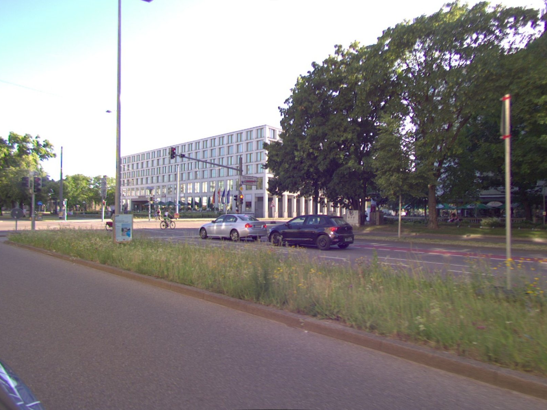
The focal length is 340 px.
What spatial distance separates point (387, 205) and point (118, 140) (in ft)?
191

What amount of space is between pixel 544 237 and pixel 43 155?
81255mm

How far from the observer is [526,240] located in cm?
1903

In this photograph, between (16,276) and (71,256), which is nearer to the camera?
(16,276)

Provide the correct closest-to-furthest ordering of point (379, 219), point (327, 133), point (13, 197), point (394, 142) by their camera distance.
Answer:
point (394, 142), point (327, 133), point (379, 219), point (13, 197)

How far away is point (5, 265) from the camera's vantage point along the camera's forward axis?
9.14 m

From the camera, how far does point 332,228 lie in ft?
44.2

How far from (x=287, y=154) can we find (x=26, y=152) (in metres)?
63.7

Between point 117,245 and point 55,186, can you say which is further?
point 55,186

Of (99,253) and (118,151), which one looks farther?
(118,151)

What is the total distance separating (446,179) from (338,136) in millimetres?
10947

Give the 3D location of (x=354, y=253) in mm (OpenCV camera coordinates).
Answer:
(2952, 1703, 12428)

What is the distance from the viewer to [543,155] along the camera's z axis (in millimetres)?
17589

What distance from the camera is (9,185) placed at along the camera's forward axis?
59.8 metres

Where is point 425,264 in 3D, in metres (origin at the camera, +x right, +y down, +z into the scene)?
(4.22, 1.60, 9.45)

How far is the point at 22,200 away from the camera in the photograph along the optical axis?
63055 mm

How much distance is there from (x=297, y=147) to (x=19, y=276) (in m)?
21.0

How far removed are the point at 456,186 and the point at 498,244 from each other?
54.2 feet

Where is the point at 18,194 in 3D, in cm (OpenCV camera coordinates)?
(-4476, -184, 6032)

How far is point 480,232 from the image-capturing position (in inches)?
894

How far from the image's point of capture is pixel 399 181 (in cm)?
1957

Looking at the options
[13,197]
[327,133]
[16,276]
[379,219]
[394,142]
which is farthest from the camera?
[13,197]

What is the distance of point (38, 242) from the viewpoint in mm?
12584
